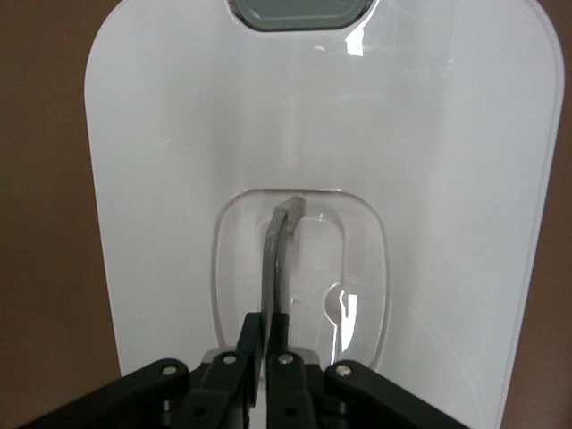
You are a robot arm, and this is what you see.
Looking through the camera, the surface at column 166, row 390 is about 106 millimetres away.
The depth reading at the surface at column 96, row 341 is 359 millimetres.
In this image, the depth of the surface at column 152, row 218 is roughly 275 millimetres.
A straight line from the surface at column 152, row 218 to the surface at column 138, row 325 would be 100 millimetres long.
